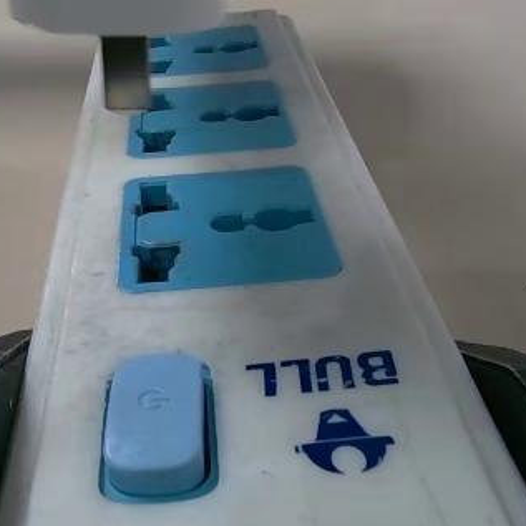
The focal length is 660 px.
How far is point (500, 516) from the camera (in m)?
0.061
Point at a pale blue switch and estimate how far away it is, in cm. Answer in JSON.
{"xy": [155, 445], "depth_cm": 6.5}
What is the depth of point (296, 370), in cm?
7.4
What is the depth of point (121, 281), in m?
0.089
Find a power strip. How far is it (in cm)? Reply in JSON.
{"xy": [259, 448], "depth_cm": 6.7}
